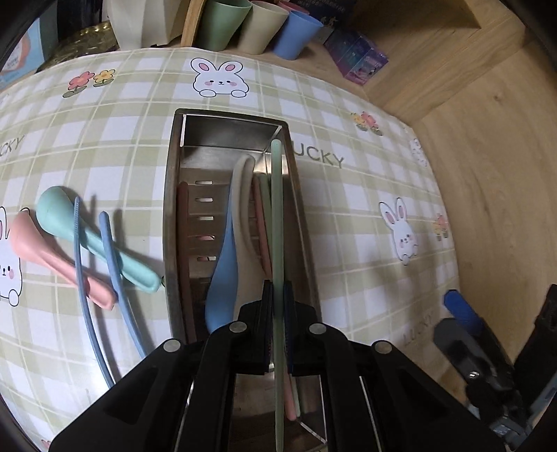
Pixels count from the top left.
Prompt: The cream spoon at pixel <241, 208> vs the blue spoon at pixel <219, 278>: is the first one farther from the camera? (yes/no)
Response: yes

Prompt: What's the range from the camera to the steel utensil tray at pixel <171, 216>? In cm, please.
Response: Depth: 11.5 centimetres.

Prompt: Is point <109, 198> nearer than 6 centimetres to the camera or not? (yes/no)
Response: no

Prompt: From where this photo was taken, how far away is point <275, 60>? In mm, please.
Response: Approximately 311 millimetres.

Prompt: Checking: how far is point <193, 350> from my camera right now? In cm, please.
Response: Depth: 7.2 centimetres.

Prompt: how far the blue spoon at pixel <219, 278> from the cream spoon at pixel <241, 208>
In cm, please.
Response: It comes to 5.6 centimetres.

